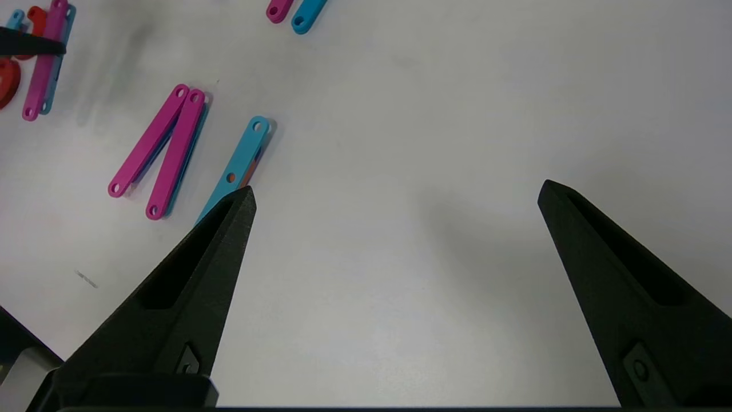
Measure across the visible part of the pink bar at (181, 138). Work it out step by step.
Actual span ~ 13.0 cm
Edge pixels: (153, 220), (198, 89)
Span in the image = sqrt((198 - 153)**2 + (220 - 89)**2) = 139 px
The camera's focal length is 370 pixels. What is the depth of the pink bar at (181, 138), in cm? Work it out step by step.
Depth = focal length * actual span / span in the image = 370 * 13.0 / 139 = 34.6 cm
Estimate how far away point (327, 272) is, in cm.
28.7
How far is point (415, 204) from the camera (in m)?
0.279
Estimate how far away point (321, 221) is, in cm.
29.8
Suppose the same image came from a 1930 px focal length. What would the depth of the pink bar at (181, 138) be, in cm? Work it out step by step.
Depth = focal length * actual span / span in the image = 1930 * 13.0 / 139 = 180.5 cm
